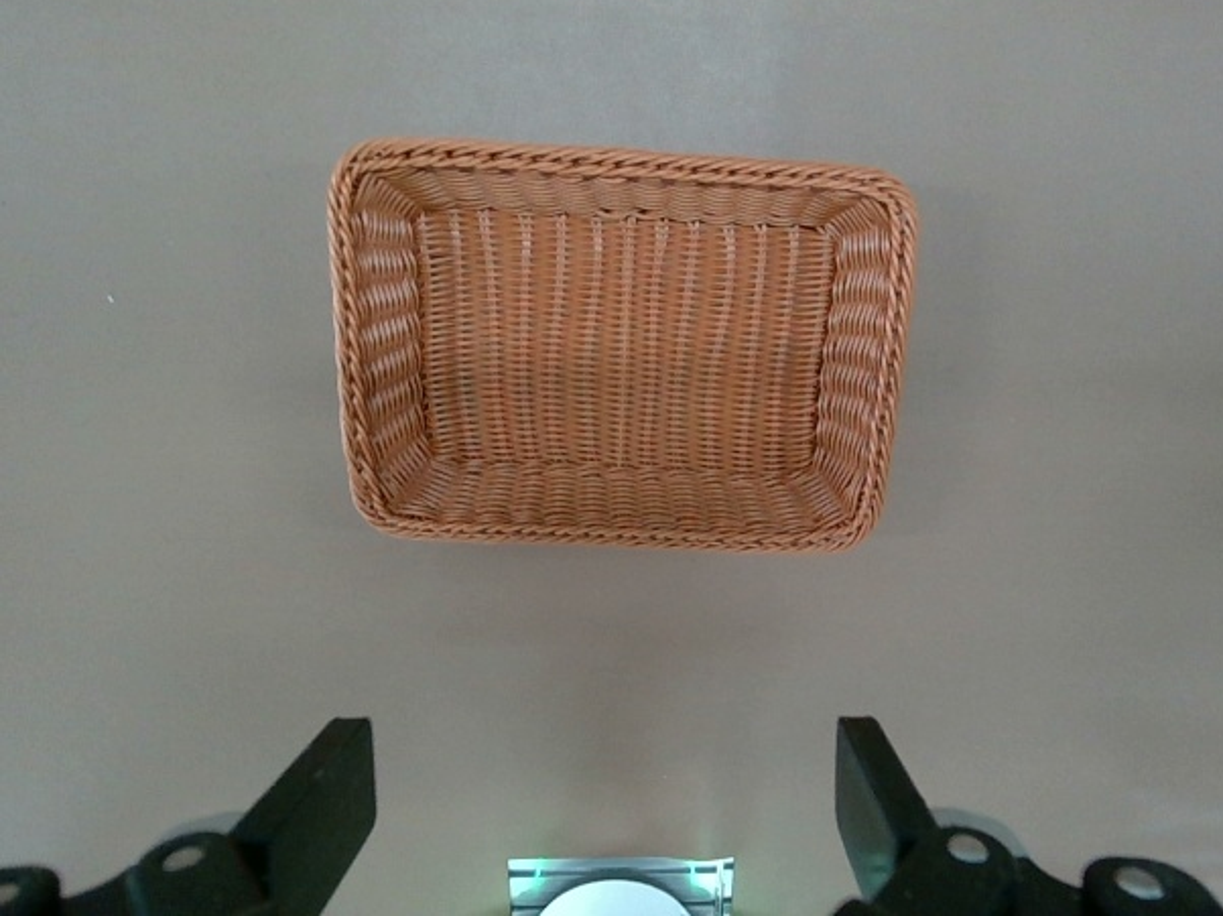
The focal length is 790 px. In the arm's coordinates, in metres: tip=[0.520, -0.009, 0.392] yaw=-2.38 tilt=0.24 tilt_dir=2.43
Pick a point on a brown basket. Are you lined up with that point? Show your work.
Brown basket: at (602, 346)
Going straight down, the gripper lands at: (625, 344)
Gap right in the picture: about -0.016 m
Gap up in the picture: about 0.000 m
Picture right, in the arm's axes = (cos(yaw), sin(yaw)) = (cos(-2.38), sin(-2.38)) = (-0.724, -0.690)
Picture up, in the arm's axes = (-sin(yaw), cos(yaw)) = (0.690, -0.724)
Move = gap right * picture right + gap up * picture up = -0.016 * (-0.724, -0.690) + 0.000 * (0.690, -0.724) = (0.012, 0.011) m
Goal = tip + move = (0.520, -0.009) + (0.012, 0.011) = (0.532, 0.002) m
Distance to move = sqrt(0.012^2 + 0.011^2) = 0.016 m
Lined up (within 0.02 m)? 0.016 < 0.02, so yes
